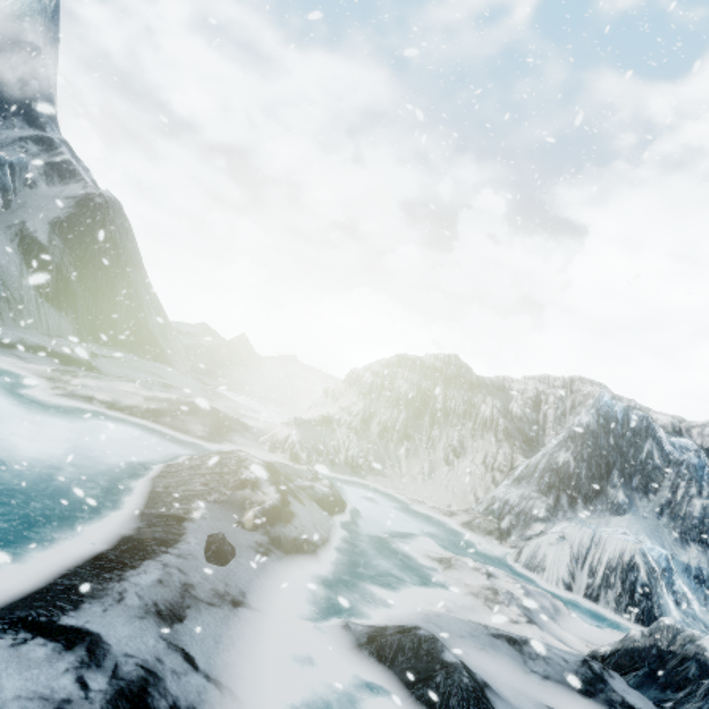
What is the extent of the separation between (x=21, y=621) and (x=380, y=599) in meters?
5.43

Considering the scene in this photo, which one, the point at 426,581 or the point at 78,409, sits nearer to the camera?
the point at 426,581

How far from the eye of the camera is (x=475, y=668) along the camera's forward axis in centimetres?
685

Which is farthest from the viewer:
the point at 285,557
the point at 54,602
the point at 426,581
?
the point at 426,581

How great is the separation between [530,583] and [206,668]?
9190 millimetres

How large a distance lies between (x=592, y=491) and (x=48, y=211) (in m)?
34.0

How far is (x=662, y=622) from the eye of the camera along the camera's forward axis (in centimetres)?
802

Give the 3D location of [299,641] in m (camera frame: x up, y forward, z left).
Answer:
(-3.41, 6.32, 0.69)

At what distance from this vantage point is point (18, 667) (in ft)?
12.0

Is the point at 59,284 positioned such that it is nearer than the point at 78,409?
No

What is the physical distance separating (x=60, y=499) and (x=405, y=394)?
1377 cm

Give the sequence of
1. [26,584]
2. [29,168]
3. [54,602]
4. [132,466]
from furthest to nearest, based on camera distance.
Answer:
[29,168] → [132,466] → [26,584] → [54,602]

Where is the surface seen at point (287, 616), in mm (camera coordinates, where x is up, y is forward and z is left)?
(-3339, 6740, 905)

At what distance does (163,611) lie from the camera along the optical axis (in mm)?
5317

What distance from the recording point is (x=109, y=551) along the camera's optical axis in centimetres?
643

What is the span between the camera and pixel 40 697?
138 inches

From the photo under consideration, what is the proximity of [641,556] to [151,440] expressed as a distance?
12.3m

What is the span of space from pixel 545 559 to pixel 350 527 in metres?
4.57

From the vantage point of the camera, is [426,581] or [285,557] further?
[426,581]

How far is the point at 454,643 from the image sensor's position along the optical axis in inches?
290

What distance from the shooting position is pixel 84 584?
208 inches

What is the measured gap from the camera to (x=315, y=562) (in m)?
8.65

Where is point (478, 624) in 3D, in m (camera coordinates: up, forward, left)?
(-4.01, 8.13, -1.81)
